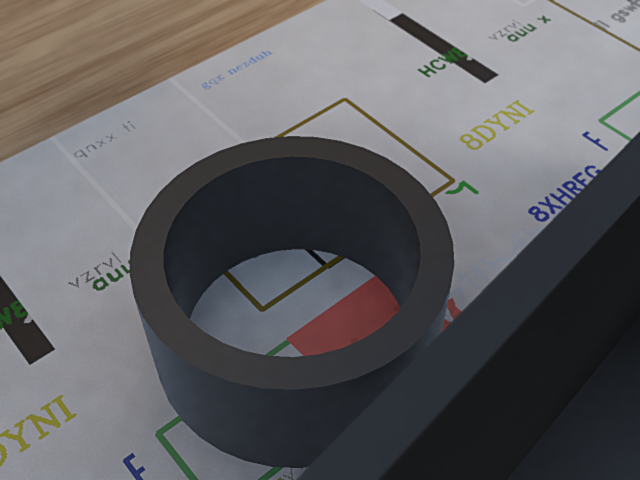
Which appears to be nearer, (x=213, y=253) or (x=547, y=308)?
(x=547, y=308)

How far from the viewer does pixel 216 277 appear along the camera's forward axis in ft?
0.95

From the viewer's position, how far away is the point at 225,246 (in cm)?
28.4

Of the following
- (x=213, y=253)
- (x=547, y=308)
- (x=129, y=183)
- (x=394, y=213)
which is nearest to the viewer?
(x=547, y=308)

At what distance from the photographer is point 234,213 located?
0.904ft

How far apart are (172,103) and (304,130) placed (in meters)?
0.06

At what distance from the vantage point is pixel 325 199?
27.7 centimetres

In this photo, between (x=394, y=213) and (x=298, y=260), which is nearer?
(x=394, y=213)

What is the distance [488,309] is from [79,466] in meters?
0.16

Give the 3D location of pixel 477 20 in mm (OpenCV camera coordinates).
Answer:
(76, -107, 392)

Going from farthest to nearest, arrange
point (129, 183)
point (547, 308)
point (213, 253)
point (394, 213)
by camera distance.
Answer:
point (129, 183) → point (213, 253) → point (394, 213) → point (547, 308)

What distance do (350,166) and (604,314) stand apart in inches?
3.67

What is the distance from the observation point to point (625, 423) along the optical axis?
0.825 ft

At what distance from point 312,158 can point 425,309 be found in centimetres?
6.8

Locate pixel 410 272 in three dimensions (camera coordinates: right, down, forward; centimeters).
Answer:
(2.9, 1.0, 26.0)

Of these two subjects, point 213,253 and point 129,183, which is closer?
point 213,253

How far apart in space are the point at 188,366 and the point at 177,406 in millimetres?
39

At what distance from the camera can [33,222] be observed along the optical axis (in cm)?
31.0

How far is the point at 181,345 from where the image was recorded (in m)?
0.22

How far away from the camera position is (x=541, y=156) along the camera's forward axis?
1.088ft

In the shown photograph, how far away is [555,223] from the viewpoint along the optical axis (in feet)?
0.49

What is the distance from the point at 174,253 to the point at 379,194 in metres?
0.07

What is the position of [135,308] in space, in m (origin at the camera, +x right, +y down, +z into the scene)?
(-0.065, 0.024, 0.284)
